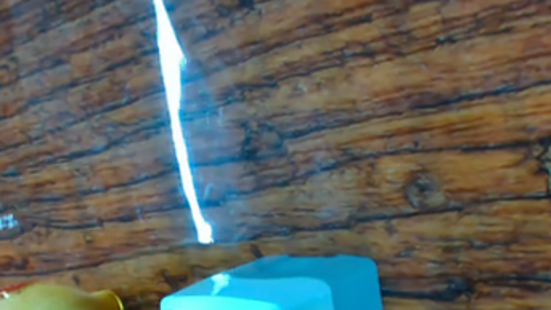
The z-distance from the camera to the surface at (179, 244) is 410 millimeters.
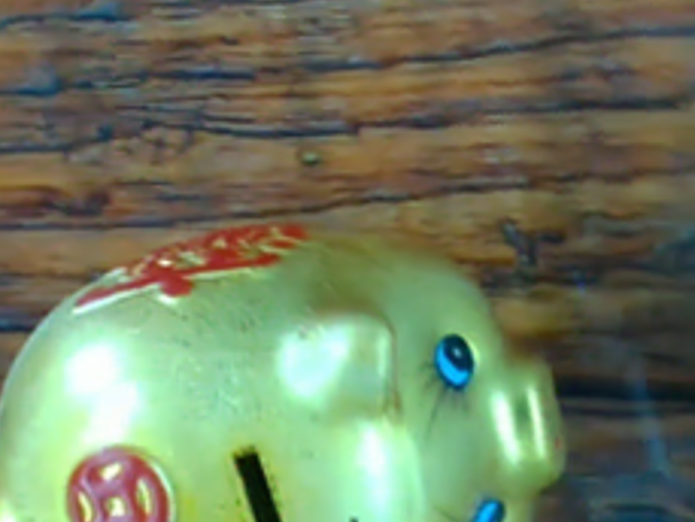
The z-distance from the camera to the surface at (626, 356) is 441 millimeters.
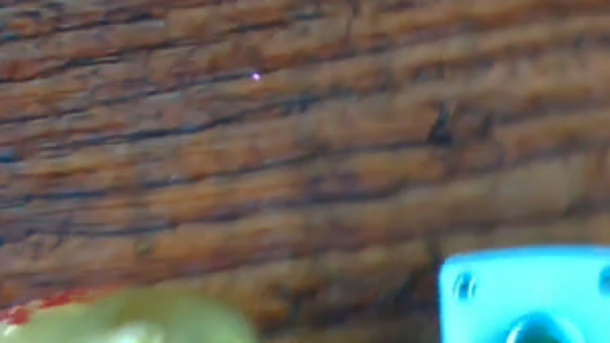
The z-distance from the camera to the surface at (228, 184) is 443 millimeters.
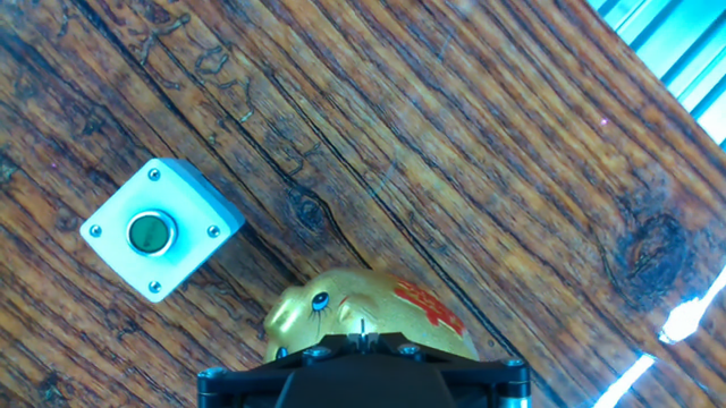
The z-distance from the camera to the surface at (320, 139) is 416 millimeters.
